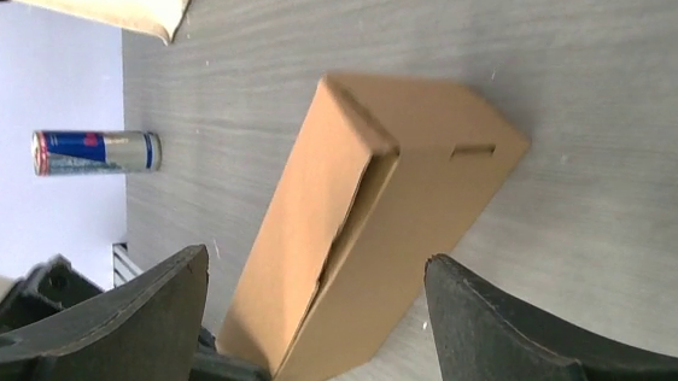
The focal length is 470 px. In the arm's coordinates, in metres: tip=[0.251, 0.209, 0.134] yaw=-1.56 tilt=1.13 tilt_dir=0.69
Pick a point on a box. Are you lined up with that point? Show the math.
Box: at (398, 159)
Going straight down, the gripper lands at: (523, 227)
Offset right in the picture ~ 0.005 m (measured parallel to the ground, though from here the point appears left of the landing spot)
Offset up in the picture ~ 0.031 m
Picture right, in the arm's axes = (cos(yaw), sin(yaw)) = (cos(-1.56), sin(-1.56)) = (0.011, -1.000)
Picture up, in the arm's axes = (-sin(yaw), cos(yaw)) = (1.000, 0.011)
Move = offset right * picture right + offset up * picture up = 0.005 * (0.011, -1.000) + 0.031 * (1.000, 0.011) = (0.031, -0.005) m
New position = tip + move = (0.251, 0.209) + (0.031, -0.005) = (0.282, 0.204) m
Length of the move = sqrt(0.031**2 + (-0.005)**2) = 0.031 m
Lined up (within 0.02 m)? 0.031 >= 0.02, so no
